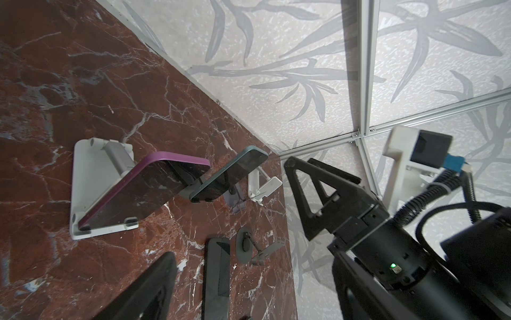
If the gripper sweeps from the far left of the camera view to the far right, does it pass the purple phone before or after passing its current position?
before
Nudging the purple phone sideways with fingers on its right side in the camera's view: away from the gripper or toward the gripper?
away from the gripper
